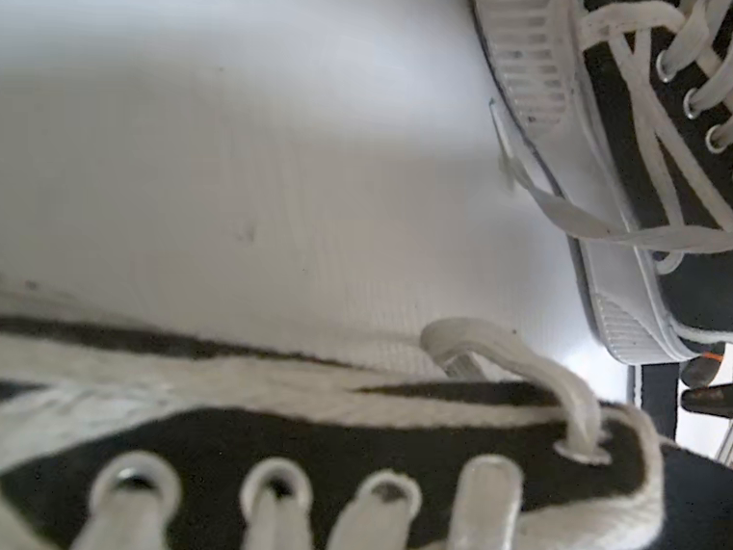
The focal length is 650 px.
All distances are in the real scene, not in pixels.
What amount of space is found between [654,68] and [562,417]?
13.7cm

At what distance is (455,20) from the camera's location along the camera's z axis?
19.3 cm

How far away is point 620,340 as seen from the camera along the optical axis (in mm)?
283

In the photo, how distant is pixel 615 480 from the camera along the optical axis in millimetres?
85

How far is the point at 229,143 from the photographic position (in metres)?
0.133

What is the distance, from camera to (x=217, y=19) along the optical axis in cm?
13.0

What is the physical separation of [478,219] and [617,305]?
0.096m

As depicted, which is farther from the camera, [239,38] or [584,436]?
[239,38]

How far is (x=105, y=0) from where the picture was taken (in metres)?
0.114

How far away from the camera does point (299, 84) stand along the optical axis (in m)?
0.146

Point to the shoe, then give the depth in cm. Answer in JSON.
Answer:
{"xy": [322, 430], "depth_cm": 8.8}

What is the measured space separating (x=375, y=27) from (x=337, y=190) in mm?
39

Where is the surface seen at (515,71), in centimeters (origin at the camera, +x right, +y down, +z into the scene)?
(4.6, -5.7, 19.9)

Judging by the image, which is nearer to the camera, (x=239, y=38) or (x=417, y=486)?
(x=417, y=486)

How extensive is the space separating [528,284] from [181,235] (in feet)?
0.481

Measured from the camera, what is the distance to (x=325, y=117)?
0.153 m

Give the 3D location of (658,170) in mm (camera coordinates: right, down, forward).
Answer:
(94, -32, 200)

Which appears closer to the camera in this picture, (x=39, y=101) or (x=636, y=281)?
(x=39, y=101)
